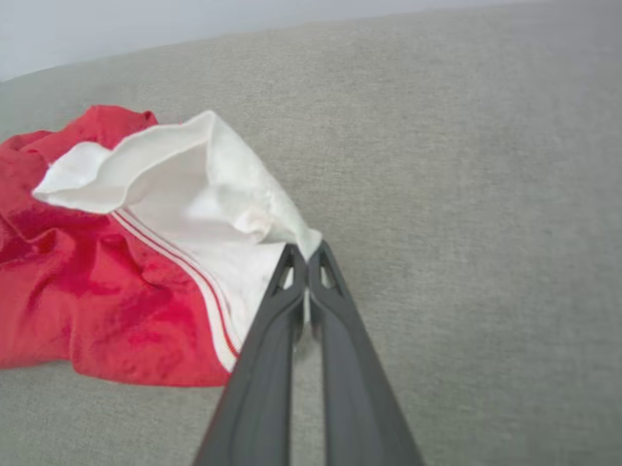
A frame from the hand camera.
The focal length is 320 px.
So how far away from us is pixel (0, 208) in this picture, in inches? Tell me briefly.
Pixel (0, 208) sits 7.8 inches from the camera.

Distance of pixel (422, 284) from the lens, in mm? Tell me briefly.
The estimated depth of pixel (422, 284) from the camera is 178 millimetres.

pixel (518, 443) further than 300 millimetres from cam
No

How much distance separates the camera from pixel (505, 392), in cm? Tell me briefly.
Pixel (505, 392) sits 15.0 centimetres from the camera.

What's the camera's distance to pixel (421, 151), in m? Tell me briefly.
The distance from the camera to pixel (421, 151) is 0.217 metres.

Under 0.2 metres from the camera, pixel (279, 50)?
No

